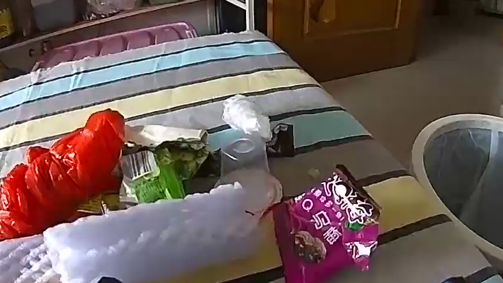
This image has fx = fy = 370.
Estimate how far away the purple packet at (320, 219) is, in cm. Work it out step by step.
Physical span ≈ 4.5 cm
Edges: (308, 190), (340, 269)
Apparent span = √((340 − 308)² + (269 − 190)²) = 85 px
Distance = focal length × physical span / apparent span = 370 × 4.5 / 85 = 19.6 cm
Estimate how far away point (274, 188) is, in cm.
25.0
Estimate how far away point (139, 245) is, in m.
0.15
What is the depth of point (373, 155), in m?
0.29
